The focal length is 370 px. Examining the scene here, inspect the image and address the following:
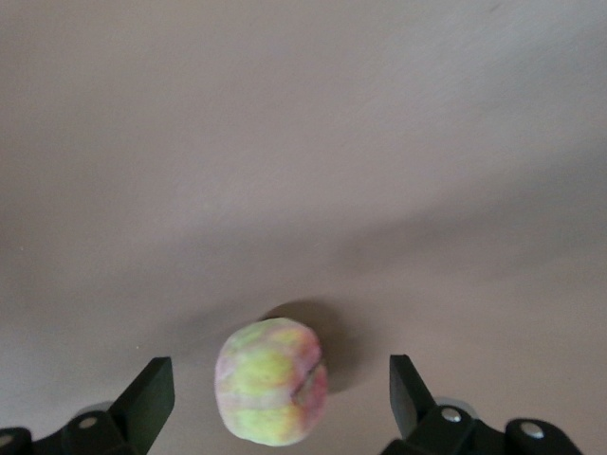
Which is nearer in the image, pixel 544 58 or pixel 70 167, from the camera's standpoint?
pixel 544 58

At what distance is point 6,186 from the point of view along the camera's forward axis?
0.922ft

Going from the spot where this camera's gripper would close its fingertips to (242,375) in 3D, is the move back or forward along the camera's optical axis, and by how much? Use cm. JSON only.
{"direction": "forward", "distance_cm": 5.0}

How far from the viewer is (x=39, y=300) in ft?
0.98

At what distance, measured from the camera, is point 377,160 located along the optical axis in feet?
0.77

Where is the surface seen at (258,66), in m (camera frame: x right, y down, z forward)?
(-0.030, -0.103, 0.233)

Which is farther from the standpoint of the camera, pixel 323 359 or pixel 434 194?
pixel 323 359

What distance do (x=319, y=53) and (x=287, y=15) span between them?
1.18 inches

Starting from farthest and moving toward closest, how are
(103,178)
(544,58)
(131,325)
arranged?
(131,325) > (103,178) > (544,58)

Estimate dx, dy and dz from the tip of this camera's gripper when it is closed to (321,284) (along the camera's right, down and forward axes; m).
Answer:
(0.021, -0.021, 0.093)

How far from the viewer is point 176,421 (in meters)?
0.30

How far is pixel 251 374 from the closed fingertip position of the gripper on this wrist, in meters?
0.06

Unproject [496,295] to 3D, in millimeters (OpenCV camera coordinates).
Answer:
(125, 44, 239)

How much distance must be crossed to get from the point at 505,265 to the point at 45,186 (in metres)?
0.33

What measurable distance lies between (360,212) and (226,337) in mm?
139

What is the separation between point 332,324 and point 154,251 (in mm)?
142

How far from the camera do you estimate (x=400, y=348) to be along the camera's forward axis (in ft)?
0.85

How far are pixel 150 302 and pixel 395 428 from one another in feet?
0.68

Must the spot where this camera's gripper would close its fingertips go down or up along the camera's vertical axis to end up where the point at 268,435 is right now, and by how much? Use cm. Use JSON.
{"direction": "down", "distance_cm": 6.0}

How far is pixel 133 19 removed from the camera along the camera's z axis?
0.785 ft

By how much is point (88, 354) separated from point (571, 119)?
1.263 ft

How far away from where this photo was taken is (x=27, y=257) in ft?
0.96

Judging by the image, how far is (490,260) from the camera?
0.23 meters

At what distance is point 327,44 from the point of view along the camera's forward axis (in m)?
0.23

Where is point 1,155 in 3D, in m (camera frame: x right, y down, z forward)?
(-0.231, -0.055, 0.276)

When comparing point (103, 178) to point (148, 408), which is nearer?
point (148, 408)

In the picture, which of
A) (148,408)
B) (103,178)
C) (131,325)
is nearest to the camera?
(148,408)
